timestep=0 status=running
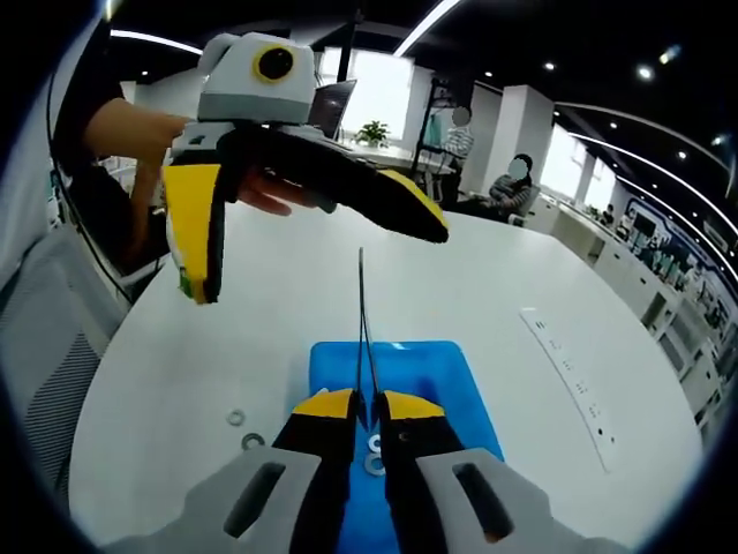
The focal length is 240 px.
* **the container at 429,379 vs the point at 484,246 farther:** The point at 484,246.
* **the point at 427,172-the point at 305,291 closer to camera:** The point at 305,291.
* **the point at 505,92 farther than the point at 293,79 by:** 2684 mm.
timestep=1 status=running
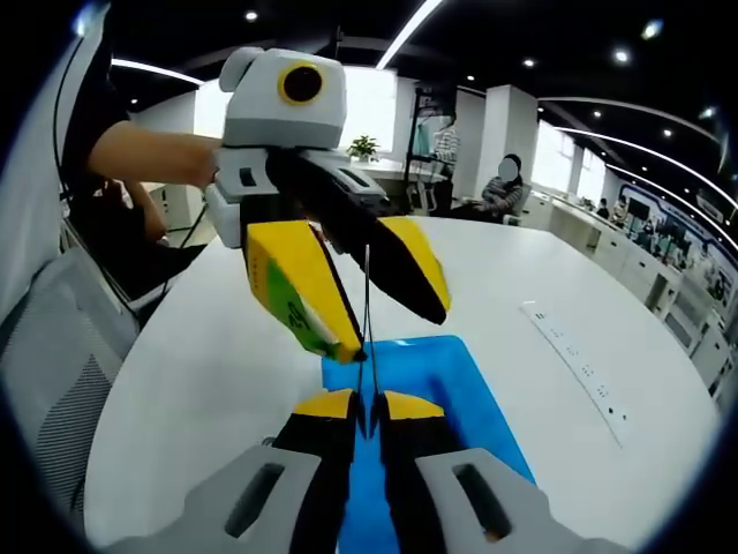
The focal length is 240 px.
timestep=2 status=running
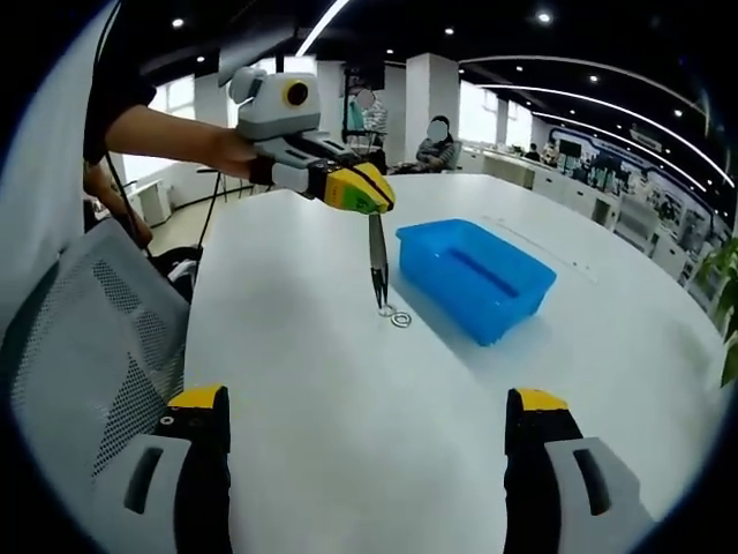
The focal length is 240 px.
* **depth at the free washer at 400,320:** 236 mm.
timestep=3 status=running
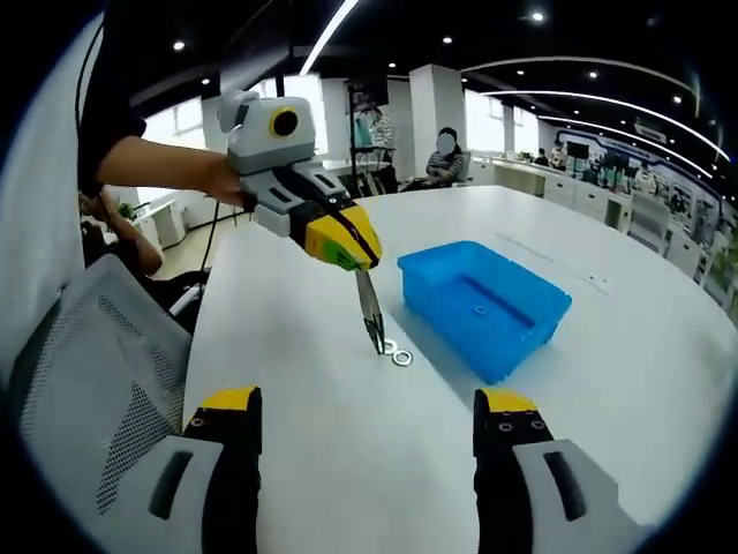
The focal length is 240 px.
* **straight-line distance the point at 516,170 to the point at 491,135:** 2865 mm.
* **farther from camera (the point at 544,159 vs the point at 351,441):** The point at 544,159.
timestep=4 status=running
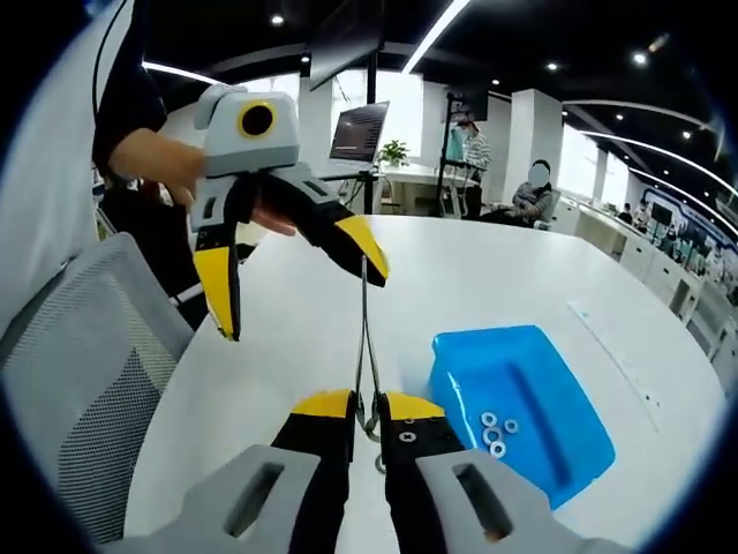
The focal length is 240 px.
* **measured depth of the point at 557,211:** 2341 mm.
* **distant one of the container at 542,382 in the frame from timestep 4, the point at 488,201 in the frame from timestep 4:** The point at 488,201 in the frame from timestep 4.
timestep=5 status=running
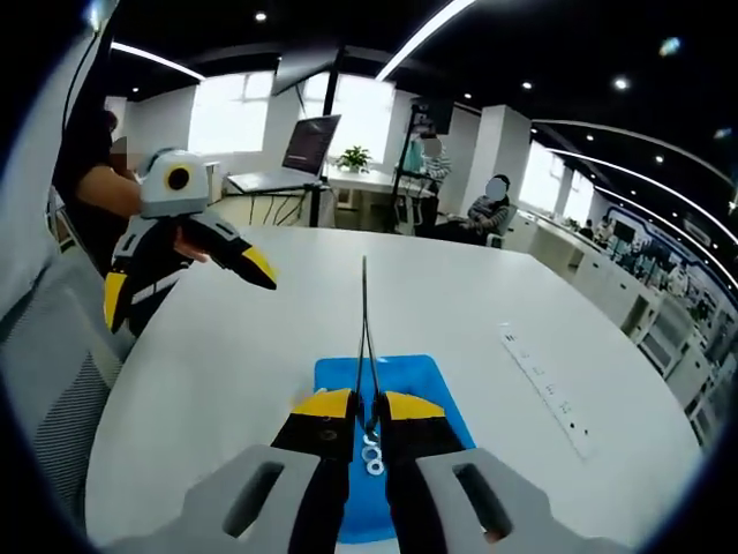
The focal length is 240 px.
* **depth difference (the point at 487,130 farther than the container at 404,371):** 3081 mm.
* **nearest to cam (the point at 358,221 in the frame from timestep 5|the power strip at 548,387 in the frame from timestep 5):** The power strip at 548,387 in the frame from timestep 5.
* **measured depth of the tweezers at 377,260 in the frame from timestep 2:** 201 mm.
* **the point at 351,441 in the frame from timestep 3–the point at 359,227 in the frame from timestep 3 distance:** 154 mm.
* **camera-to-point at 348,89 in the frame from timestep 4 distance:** 3232 mm.
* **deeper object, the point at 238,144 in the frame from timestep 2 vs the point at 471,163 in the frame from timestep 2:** The point at 471,163 in the frame from timestep 2.
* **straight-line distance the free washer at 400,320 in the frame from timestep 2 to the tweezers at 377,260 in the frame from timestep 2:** 70 mm.
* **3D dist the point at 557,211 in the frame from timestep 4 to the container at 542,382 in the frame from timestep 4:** 3255 mm.
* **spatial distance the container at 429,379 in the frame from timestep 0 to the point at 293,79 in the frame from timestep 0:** 260 mm.
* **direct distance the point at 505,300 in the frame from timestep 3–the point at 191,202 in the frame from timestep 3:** 4750 mm.
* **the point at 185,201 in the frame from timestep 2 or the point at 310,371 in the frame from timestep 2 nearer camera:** The point at 310,371 in the frame from timestep 2.
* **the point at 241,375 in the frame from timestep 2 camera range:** 175 mm.
